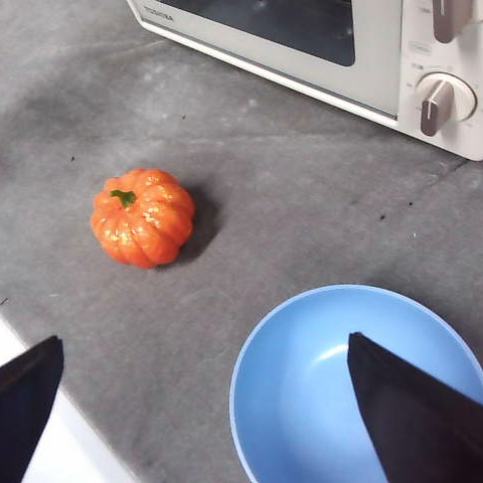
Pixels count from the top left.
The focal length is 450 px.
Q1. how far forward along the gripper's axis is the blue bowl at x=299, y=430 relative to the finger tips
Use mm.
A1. 119 millimeters

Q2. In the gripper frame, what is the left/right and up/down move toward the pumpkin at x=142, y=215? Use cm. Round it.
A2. 5 centimeters left; 4 centimeters down

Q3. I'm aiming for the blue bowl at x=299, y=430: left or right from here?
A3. right

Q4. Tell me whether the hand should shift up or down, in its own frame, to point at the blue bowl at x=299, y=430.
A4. down

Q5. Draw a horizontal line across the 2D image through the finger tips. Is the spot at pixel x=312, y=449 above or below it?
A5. below

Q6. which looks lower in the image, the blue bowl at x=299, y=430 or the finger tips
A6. the blue bowl at x=299, y=430

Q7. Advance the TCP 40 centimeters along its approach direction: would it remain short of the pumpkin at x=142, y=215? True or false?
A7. false

